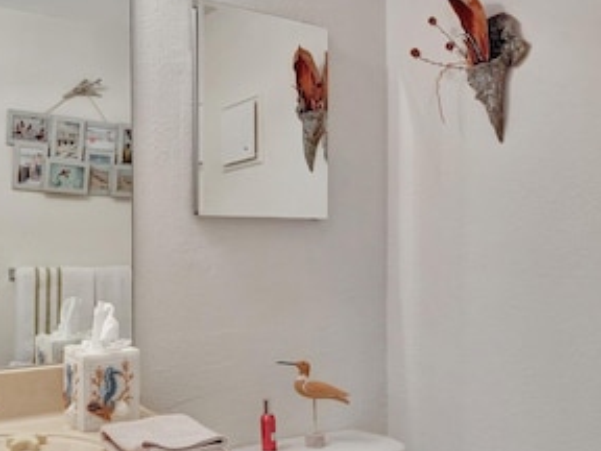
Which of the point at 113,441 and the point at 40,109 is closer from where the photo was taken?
the point at 113,441

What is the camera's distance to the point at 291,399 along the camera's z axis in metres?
1.56

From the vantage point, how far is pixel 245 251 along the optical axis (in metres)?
1.49

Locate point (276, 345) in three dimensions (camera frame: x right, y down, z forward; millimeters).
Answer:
(-71, 317, 1542)

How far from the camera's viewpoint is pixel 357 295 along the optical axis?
5.67ft

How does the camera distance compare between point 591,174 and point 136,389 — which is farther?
point 591,174

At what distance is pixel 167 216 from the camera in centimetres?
136

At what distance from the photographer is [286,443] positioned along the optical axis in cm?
150

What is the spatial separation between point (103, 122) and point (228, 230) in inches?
15.8

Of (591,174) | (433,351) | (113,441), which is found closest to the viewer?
(113,441)

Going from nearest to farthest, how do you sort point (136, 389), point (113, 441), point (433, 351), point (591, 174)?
point (113, 441) → point (136, 389) → point (591, 174) → point (433, 351)

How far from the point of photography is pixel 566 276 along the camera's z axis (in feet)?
4.64

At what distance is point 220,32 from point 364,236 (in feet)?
2.28

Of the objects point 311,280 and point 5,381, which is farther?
point 311,280

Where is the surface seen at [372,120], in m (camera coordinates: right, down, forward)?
(0.19, -0.30, 1.78)

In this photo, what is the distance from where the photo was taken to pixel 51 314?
119 centimetres

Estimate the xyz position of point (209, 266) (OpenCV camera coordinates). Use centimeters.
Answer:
(-23, 10, 142)

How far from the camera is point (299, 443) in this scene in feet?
4.95

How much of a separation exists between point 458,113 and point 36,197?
3.51 feet

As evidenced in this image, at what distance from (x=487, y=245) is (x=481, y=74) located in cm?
41

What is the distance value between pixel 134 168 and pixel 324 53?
2.10 feet

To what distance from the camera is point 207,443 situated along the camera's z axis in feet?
3.13

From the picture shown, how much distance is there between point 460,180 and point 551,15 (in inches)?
16.3
